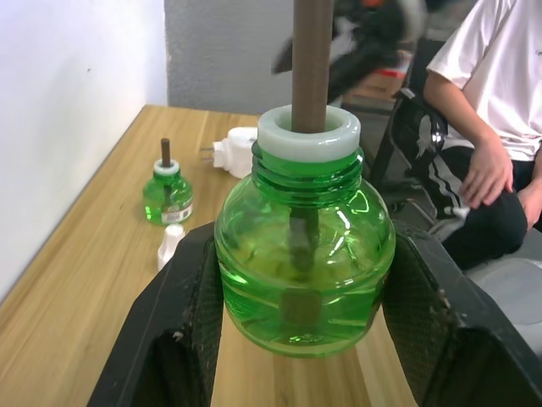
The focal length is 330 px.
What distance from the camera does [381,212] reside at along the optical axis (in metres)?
0.074

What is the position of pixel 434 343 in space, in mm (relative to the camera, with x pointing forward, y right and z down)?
(63, 31, 27)

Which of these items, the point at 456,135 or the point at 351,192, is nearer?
the point at 351,192

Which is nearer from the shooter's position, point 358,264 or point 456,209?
point 358,264

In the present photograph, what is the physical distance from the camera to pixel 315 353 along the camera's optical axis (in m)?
0.080

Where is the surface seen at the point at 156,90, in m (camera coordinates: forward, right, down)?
(0.624, -0.209, -0.207)

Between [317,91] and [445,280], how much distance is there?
43 millimetres

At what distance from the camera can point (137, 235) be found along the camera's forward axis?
0.300 m

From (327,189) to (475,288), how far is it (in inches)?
1.33

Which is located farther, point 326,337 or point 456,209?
point 456,209

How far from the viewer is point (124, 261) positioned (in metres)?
0.275

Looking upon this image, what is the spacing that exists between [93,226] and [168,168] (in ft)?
0.287

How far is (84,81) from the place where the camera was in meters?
0.357

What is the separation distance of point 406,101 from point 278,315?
0.962 m

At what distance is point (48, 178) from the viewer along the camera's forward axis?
305mm

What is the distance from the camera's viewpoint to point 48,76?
29.5cm

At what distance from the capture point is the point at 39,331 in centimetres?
21.9
